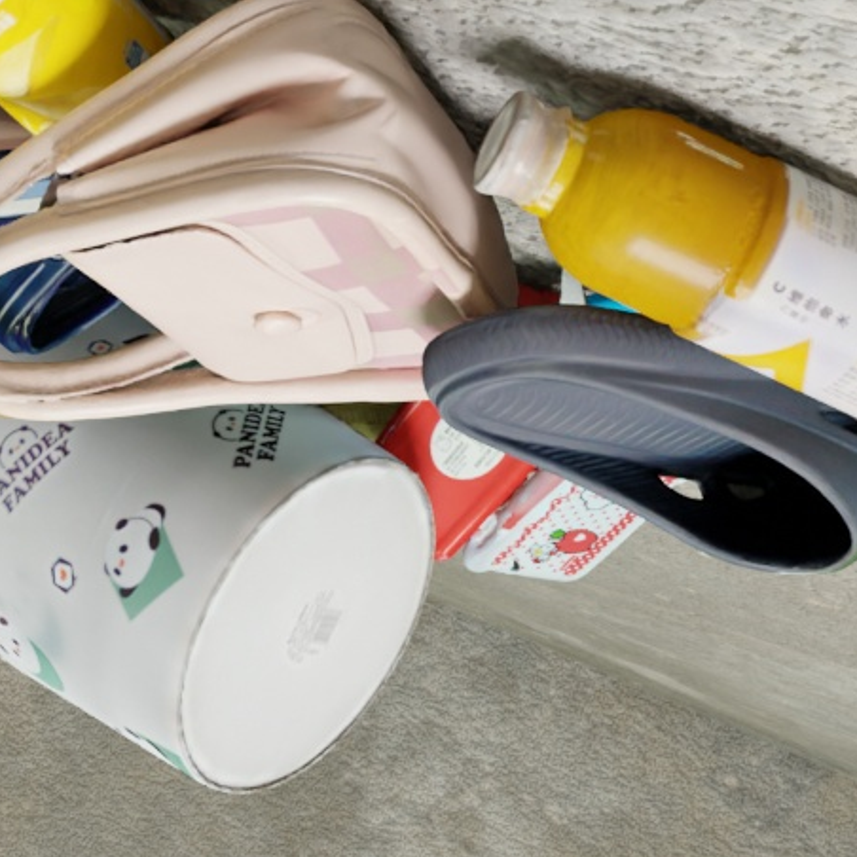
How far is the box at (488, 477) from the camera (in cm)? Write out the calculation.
Edges: (562, 272), (562, 581)
Actual size ≈ 16.2 cm
Apparent size = 581 − 272 = 309 px
Focal length ≈ 1740 px
Depth = focal length × actual size / apparent size = 1740 × 16.2 / 309 = 91.2 cm
